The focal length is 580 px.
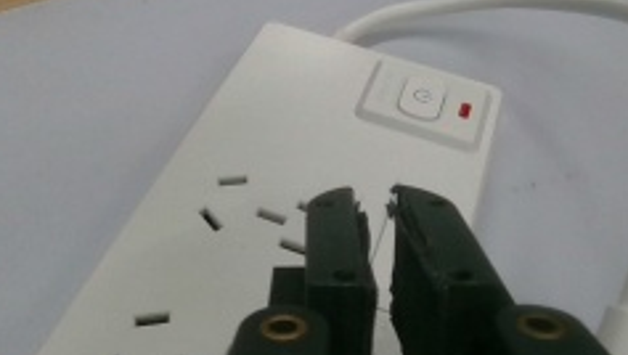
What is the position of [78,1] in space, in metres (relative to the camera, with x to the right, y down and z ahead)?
(-0.098, -0.073, 0.242)

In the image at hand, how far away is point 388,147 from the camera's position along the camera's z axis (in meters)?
0.17

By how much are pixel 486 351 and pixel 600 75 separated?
7.74 inches

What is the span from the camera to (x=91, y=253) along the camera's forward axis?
0.17m

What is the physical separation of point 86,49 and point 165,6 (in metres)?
0.04

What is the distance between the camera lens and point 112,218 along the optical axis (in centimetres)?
17.8

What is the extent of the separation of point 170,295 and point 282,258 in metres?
0.03

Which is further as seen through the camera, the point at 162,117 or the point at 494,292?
the point at 162,117

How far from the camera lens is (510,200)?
0.632 ft

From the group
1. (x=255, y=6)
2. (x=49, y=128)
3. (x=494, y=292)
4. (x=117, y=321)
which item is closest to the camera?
(x=494, y=292)

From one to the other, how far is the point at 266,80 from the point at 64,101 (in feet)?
0.26

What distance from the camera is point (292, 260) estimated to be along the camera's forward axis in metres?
0.14

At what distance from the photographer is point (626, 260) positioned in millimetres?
180

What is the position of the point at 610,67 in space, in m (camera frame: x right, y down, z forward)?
(0.123, -0.045, 0.239)

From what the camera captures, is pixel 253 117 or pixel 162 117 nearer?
pixel 253 117

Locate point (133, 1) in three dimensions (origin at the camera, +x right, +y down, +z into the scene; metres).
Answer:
(-0.076, -0.074, 0.245)

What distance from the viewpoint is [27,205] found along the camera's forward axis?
180 millimetres

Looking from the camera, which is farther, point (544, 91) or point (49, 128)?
point (544, 91)

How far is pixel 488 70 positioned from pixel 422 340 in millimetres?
171

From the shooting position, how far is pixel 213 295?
13.7cm

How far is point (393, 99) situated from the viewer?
18.0 centimetres

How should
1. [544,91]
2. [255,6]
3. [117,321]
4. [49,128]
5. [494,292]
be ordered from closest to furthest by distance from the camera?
[494,292] → [117,321] → [49,128] → [544,91] → [255,6]

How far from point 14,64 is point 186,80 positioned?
2.56 inches
